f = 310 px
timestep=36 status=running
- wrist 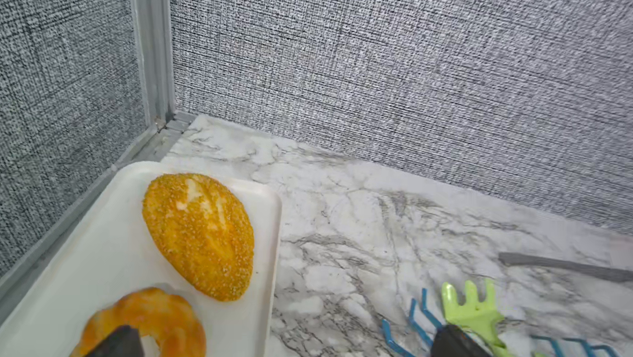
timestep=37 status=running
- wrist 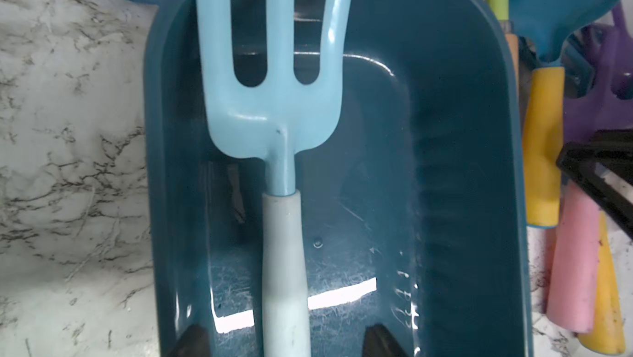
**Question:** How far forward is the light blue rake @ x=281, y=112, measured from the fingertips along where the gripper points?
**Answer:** Roughly 56 mm.

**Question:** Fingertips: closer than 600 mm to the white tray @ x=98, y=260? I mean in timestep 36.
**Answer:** Yep.

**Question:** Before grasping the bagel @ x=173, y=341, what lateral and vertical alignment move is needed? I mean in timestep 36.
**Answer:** Left 88 mm, then down 148 mm.

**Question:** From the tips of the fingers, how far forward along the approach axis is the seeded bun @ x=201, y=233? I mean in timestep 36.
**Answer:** Roughly 177 mm.

